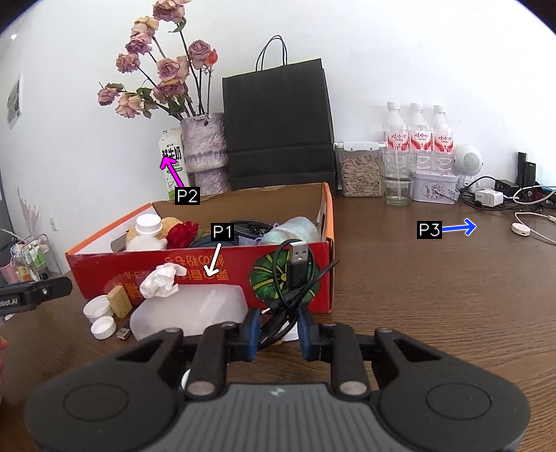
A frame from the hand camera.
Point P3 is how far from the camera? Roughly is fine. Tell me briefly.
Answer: Somewhere near 358 mm.
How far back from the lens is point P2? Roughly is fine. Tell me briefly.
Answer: I'd say 656 mm.
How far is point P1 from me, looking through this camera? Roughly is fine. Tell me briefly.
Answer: I'd say 222 mm.
